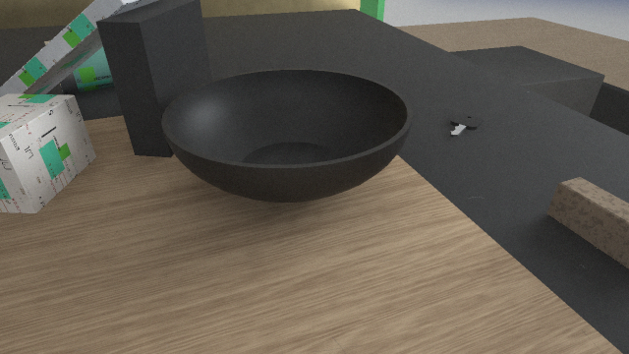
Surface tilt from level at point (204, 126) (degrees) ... 52 deg
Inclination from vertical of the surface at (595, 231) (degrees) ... 0 deg
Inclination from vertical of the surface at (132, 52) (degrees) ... 0 deg
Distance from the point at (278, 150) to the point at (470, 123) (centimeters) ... 18.6 cm
